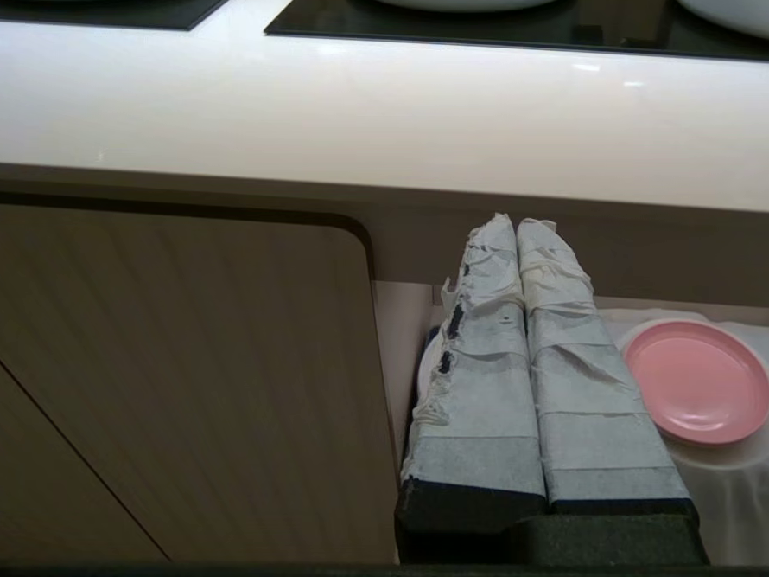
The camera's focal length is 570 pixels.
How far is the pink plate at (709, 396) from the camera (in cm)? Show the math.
True span ≈ 19.3 cm
Edges: (676, 321), (729, 442)
Apparent span = √((729 − 676)² + (442 − 321)²) = 132 px
Depth = focal length × true span / apparent span = 570 × 19.3 / 132 = 83.3 cm
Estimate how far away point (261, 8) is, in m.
0.685
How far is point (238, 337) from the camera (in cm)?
53.0
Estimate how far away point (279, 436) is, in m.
0.644
